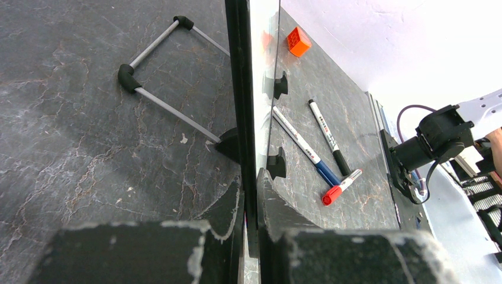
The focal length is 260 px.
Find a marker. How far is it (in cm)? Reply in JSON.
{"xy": [346, 171], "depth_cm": 37.9}
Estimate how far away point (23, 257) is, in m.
0.12
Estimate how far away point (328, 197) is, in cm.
30.5
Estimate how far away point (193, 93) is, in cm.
25.7
